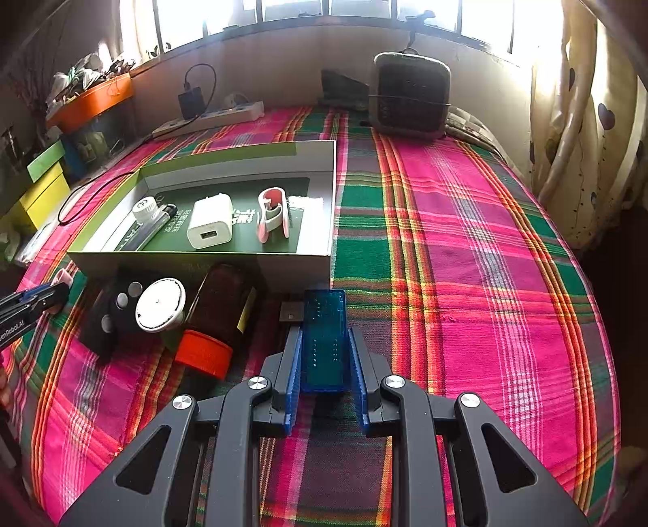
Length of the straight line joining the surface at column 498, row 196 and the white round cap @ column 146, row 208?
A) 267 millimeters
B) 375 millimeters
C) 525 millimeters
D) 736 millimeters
B
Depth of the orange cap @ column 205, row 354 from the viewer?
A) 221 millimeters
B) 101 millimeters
B
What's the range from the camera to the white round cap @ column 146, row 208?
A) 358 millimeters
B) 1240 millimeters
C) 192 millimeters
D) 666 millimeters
C
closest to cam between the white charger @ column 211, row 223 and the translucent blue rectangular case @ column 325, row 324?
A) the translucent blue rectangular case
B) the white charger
A
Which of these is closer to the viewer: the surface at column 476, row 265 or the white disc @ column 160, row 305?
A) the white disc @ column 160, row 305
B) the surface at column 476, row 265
A
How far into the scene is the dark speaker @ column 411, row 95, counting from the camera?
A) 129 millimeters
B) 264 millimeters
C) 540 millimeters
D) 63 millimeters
B
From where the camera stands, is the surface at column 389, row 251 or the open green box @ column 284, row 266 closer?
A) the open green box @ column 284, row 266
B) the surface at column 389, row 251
A
